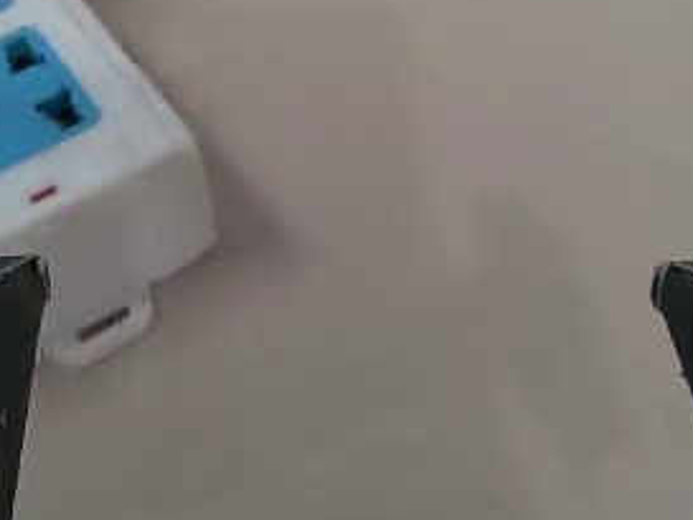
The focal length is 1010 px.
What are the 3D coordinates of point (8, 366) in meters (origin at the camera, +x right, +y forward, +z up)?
(-0.031, 0.091, -0.010)

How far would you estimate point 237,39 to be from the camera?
0.226 m

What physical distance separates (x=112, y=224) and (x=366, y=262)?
48 millimetres

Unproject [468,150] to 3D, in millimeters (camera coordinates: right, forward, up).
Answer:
(25, 207, 22)

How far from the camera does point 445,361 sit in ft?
0.579

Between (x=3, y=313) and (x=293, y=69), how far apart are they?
14.1cm

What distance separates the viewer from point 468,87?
21.8 cm

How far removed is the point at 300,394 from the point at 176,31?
3.92 inches

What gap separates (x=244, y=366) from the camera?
0.176 meters

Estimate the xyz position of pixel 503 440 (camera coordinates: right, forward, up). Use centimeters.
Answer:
(2.5, 16.6, -2.9)

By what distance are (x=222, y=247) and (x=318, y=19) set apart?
6.9 cm

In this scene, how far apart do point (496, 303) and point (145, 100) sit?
0.239 feet

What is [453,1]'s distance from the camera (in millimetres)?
235

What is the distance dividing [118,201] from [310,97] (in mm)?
61

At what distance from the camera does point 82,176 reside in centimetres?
16.7

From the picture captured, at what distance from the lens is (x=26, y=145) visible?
0.562 feet

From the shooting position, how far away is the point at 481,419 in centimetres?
16.9

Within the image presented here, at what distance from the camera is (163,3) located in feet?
0.768
